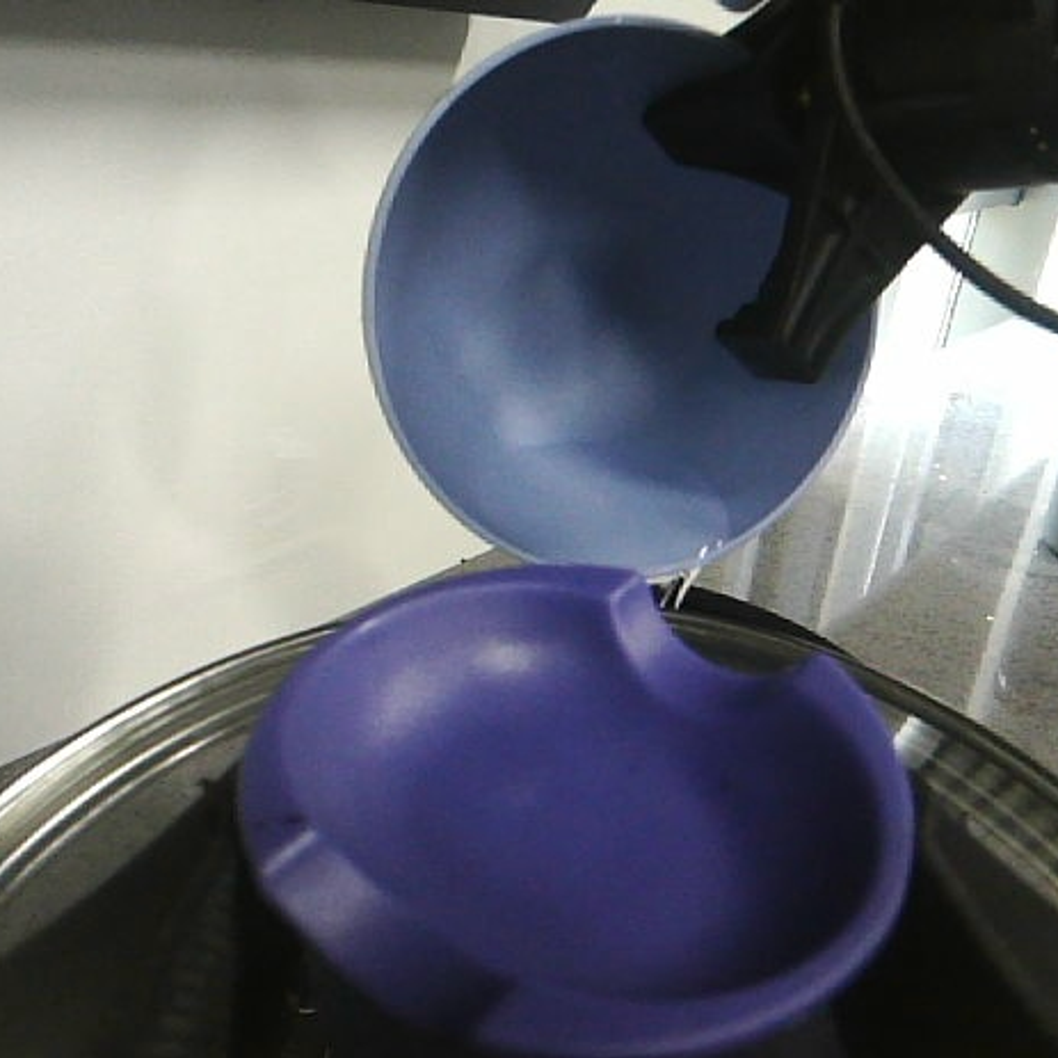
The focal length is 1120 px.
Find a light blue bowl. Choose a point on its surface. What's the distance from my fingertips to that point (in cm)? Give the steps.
Where the fingertips would meet: at (570, 823), depth ≈ 11.6 cm
Light blue bowl: at (556, 273), depth ≈ 34.6 cm
Forward = object depth - fingertip depth = 34.6 - 11.6 = 23.0 cm
Right of the fingertips ≈ -0.5 cm
Down from the fingertips ≈ -10.4 cm
Distance = √(forward² + right² + down²) = √(23.0² + (-0.5)² + (-10.4)²) = 25.2 cm
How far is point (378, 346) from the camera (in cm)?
29.2
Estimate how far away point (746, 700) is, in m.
0.102
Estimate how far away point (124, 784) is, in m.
0.239
